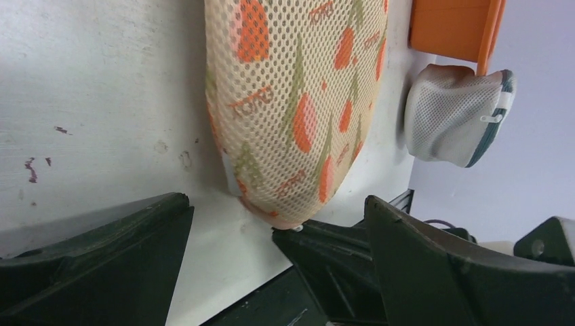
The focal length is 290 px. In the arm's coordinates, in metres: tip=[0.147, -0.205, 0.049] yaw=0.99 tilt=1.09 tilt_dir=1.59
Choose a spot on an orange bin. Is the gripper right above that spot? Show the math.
Orange bin: at (453, 30)
Going straight down, the gripper lands at: (267, 197)
Error right in the image ≈ 0.370 m
Error up in the image ≈ 0.102 m
Image right, in the arm's axes = (cos(yaw), sin(yaw)) = (cos(0.99), sin(0.99)) = (0.549, 0.836)
Image up, in the arm's axes = (-sin(yaw), cos(yaw)) = (-0.836, 0.549)
Move = error right × image right + error up × image up = 0.370 × (0.549, 0.836) + 0.102 × (-0.836, 0.549) = (0.118, 0.365) m
Goal = tip + move = (0.147, -0.205) + (0.118, 0.365) = (0.265, 0.160) m
Length of the move = √(0.118² + 0.365²) = 0.384 m
Lined up (within 0.02 m)? 0.384 ≥ 0.02, so no
